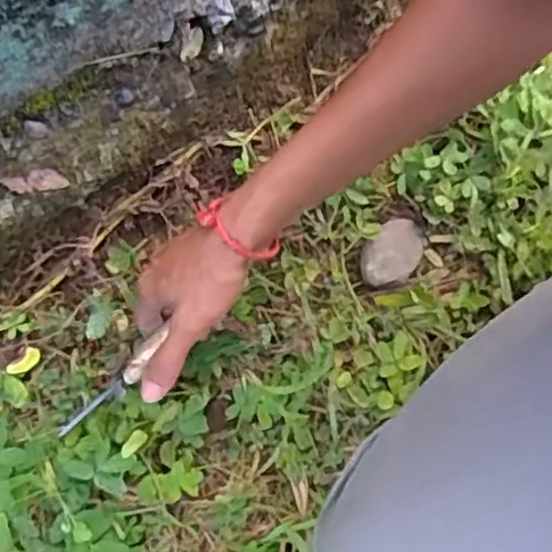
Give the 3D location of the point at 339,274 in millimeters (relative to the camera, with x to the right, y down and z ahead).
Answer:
(50, -2, 575)

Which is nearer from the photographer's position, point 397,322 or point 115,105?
point 115,105

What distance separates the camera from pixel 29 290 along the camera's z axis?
1.765 ft

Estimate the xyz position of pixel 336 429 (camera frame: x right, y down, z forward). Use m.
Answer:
(0.044, 0.111, 0.548)

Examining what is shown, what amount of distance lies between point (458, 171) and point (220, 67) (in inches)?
8.49

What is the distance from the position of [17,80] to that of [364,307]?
31.3cm

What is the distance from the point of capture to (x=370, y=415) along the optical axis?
1.789 feet

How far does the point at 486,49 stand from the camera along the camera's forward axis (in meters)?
0.390

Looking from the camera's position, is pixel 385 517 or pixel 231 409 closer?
pixel 385 517

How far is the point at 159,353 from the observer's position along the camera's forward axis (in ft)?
1.533

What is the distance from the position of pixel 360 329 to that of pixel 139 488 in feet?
0.645

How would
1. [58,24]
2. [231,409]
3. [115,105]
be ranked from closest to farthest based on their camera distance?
1. [58,24]
2. [115,105]
3. [231,409]

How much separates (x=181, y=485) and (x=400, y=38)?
33.7 centimetres

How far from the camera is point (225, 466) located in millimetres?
554

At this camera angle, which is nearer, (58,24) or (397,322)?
(58,24)

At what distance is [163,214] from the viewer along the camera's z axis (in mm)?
565

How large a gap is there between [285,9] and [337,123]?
14.0 cm

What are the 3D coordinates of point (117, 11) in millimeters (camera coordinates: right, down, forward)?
(-102, -171, 452)

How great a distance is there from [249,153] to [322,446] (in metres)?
0.233

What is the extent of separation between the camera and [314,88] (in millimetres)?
617

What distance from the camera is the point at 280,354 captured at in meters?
0.571

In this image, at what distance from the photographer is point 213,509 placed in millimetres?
538

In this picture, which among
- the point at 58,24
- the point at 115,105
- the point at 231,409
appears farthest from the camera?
the point at 231,409
